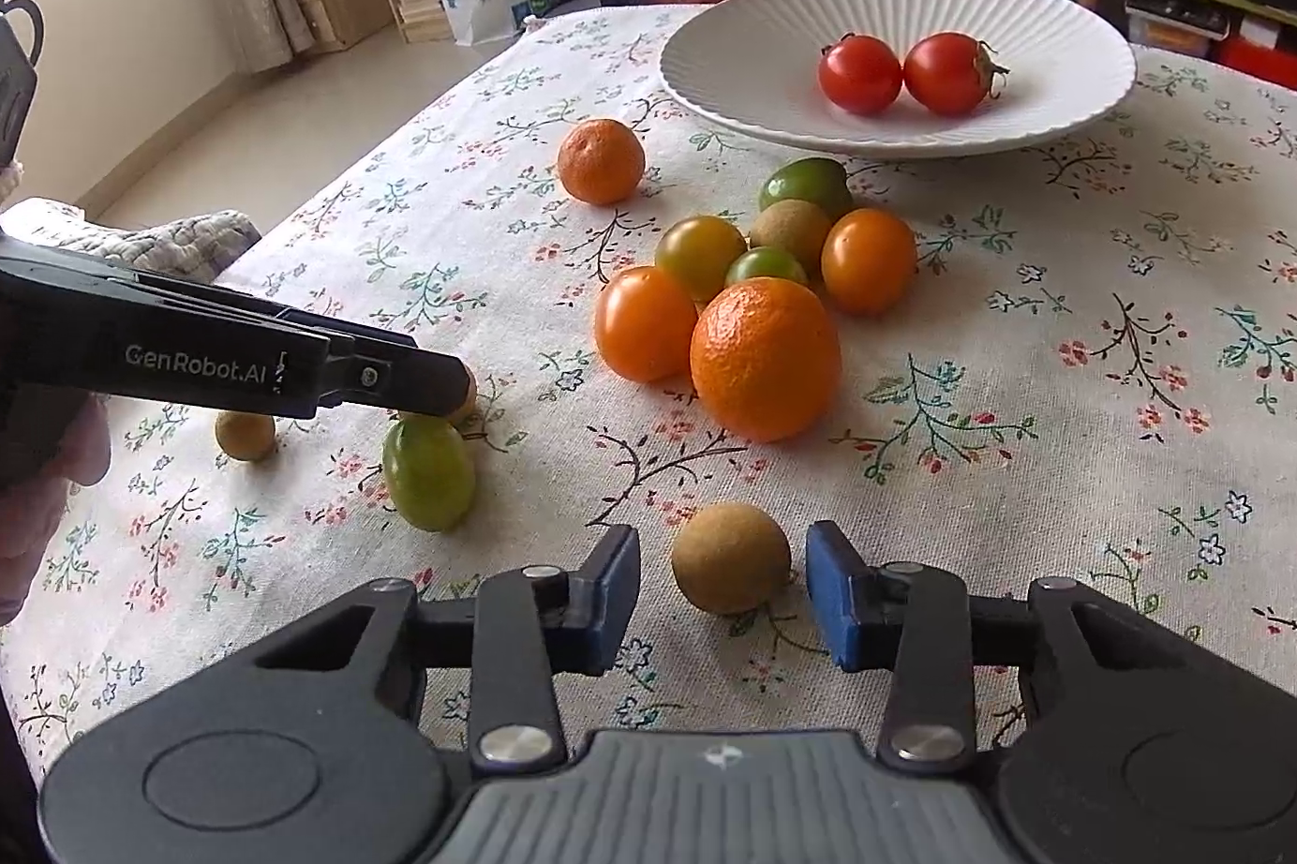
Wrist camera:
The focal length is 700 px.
**Question:** If a flash went off at the camera, which object would its light reach first, the rounder tomato @ column 858, row 68 or the green fruit @ column 426, row 467?
A) the rounder tomato
B) the green fruit
**Answer:** B) the green fruit

**Question:** If the robot pushed the rounder tomato @ column 858, row 68 sideways toward the green fruit @ column 426, row 467, would it push to the right or left, as seen by the camera?
A) left
B) right
**Answer:** A) left

**Question:** Towing the green fruit @ column 426, row 467 and the rounder tomato @ column 858, row 68 away from the lens together, is the green fruit @ column 426, row 467 the trailing one?
A) yes
B) no
**Answer:** A) yes

**Question:** In image coordinates where x increases rightward, what sign, negative or positive, does the horizontal displacement from the green fruit @ column 426, row 467 to the rounder tomato @ column 858, row 68 have?
A) positive
B) negative
**Answer:** A) positive

**Question:** If the robot collected items in top-down order as shown in the photo, which of the rounder tomato @ column 858, row 68 or the green fruit @ column 426, row 467 would be collected later?
A) the green fruit
B) the rounder tomato
**Answer:** A) the green fruit

**Question:** Scanning the photo bottom row first and moving up, which gets encountered earlier, the big orange @ column 765, row 348 or the rounder tomato @ column 858, row 68?
A) the rounder tomato
B) the big orange
**Answer:** B) the big orange

